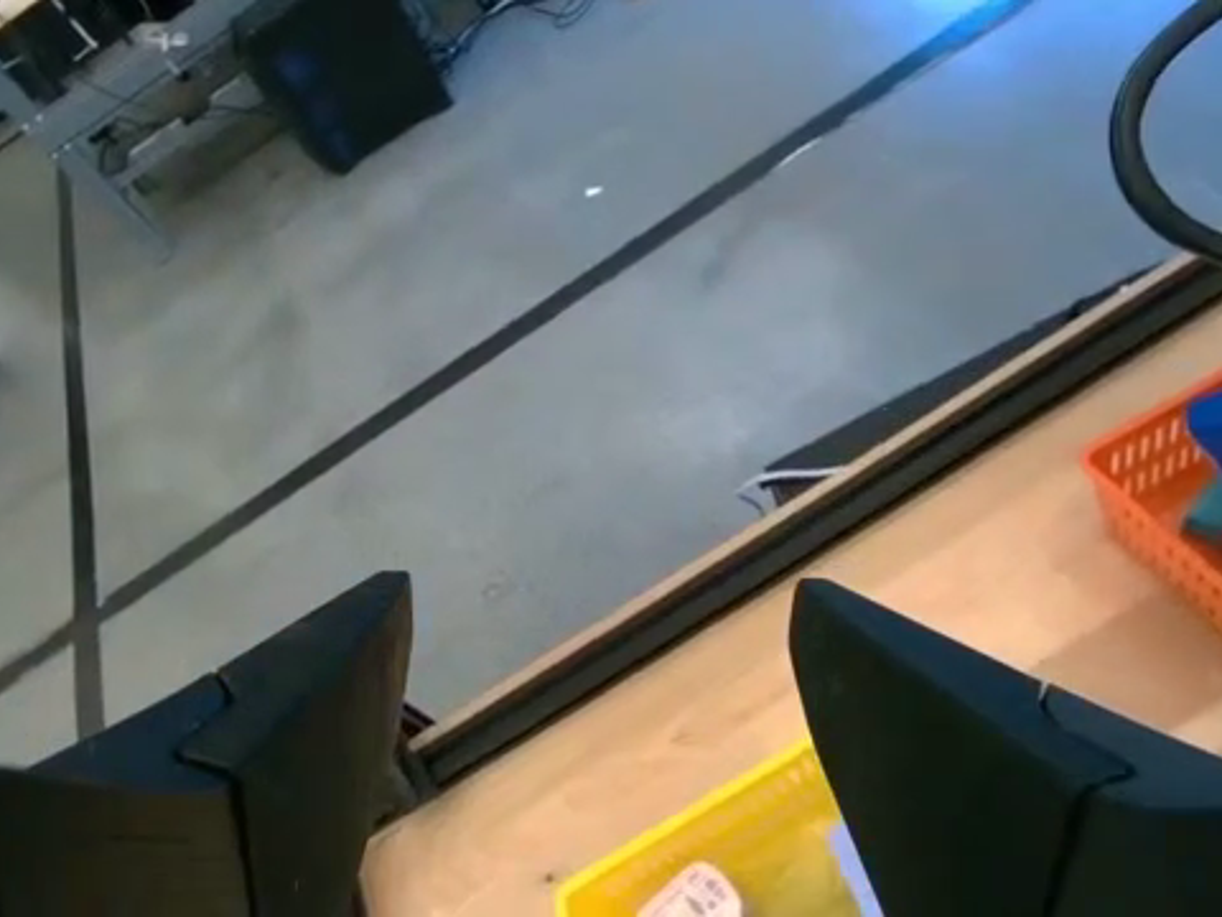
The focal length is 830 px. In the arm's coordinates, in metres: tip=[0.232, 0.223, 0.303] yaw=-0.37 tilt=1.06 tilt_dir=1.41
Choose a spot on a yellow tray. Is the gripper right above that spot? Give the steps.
Yellow tray: at (754, 829)
Going straight down, the gripper lands: below the image
Gap right in the image ≈ -0.013 m
Gap up in the image ≈ 0.044 m
Image right, in the arm's axes = (cos(yaw), sin(yaw)) = (cos(-0.37), sin(-0.37)) = (0.932, -0.362)
Image up, in the arm's axes = (-sin(yaw), cos(yaw)) = (0.362, 0.932)
Move = gap right * image right + gap up * image up = -0.013 * (0.932, -0.362) + 0.044 * (0.362, 0.932) = (0.004, 0.046) m
Goal = tip + move = (0.232, 0.223) + (0.004, 0.046) = (0.236, 0.269) m
Length of the move = sqrt(0.004^2 + 0.046^2) = 0.046 m
Lined up (within 0.02 m)? 0.046 >= 0.02, so no
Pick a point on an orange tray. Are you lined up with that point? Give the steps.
Orange tray: at (1151, 469)
Going straight down, the gripper lands: below the image
Gap right in the image ≈ 0.191 m
Gap up in the image ≈ 0.178 m
Image right, in the arm's axes = (cos(yaw), sin(yaw)) = (cos(-0.37), sin(-0.37)) = (0.932, -0.362)
Image up, in the arm's axes = (-sin(yaw), cos(yaw)) = (0.362, 0.932)
Move = gap right * image right + gap up * image up = 0.191 * (0.932, -0.362) + 0.178 * (0.362, 0.932) = (0.242, 0.097) m
Goal = tip + move = (0.232, 0.223) + (0.242, 0.097) = (0.474, 0.320) m
Length of the move = sqrt(0.242^2 + 0.097^2) = 0.261 m
Lined up (within 0.02 m)? 0.261 >= 0.02, so no
